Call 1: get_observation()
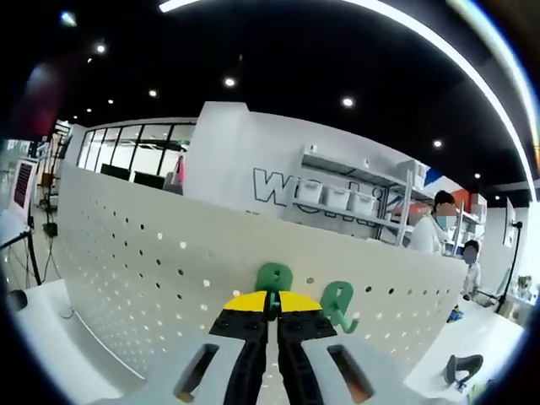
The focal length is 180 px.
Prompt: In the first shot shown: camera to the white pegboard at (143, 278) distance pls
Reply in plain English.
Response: Maybe 13.4cm.

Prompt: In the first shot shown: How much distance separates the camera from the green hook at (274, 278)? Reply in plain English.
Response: The green hook at (274, 278) sits about 12.4cm away.

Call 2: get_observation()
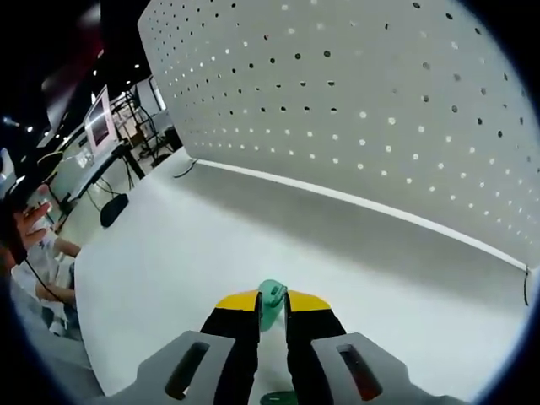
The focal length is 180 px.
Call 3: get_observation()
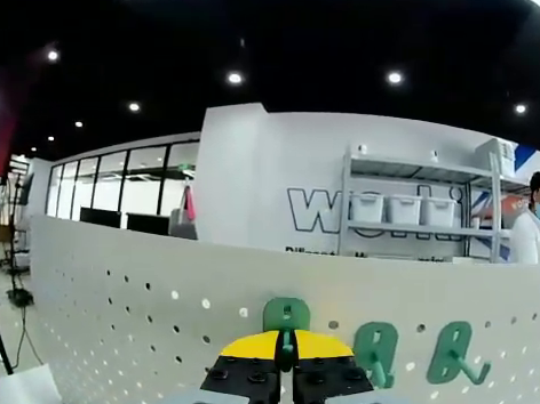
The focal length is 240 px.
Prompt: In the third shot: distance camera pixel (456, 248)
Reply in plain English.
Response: That's 201.2cm.

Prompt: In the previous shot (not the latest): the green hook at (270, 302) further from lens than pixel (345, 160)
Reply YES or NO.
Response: NO

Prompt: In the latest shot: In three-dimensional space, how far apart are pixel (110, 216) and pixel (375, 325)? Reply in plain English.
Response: ~303.7cm

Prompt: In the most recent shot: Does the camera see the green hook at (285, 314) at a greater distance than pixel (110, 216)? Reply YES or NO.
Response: NO

